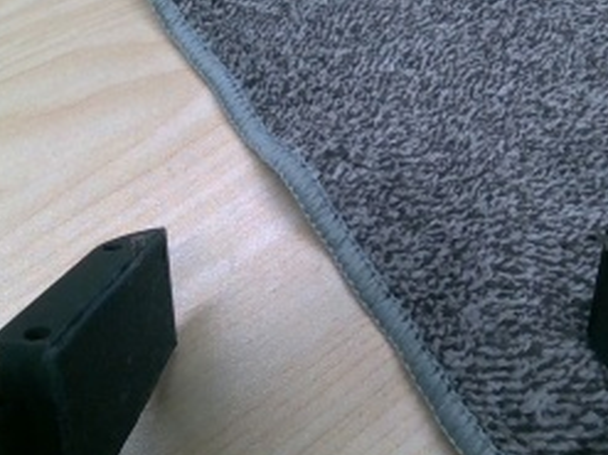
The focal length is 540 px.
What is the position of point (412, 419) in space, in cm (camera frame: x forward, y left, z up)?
(9.5, -2.0, -3.5)

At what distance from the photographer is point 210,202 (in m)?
0.120

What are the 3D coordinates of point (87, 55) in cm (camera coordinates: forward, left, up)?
(14.5, 5.7, 4.6)

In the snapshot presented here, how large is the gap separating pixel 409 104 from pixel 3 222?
0.305 feet

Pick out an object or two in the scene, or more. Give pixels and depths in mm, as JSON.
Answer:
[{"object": "grey towel", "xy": [579, 124], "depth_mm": 109}]

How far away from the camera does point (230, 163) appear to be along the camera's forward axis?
125mm

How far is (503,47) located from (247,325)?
0.087 metres

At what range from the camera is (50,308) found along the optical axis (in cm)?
6.8

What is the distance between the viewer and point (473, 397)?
0.083 metres

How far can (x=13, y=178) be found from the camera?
12.7cm

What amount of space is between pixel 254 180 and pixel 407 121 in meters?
0.036

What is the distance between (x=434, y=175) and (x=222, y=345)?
53 millimetres

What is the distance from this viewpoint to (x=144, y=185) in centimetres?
12.4

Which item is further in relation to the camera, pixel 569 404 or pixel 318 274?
pixel 318 274

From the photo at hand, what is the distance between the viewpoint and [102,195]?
0.404ft

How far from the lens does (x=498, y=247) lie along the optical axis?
9.5 centimetres

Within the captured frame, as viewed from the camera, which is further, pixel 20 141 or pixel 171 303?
pixel 20 141

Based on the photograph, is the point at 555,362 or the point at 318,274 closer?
the point at 555,362
